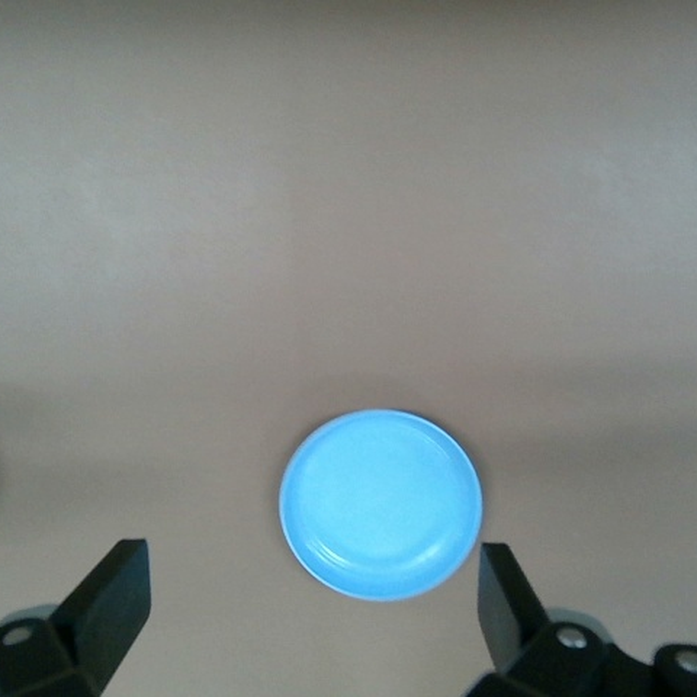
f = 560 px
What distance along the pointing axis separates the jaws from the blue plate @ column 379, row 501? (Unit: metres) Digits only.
0.385
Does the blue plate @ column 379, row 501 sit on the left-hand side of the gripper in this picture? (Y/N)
N.
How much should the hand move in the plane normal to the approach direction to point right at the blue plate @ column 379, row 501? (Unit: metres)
0.038 right; 0.137 down
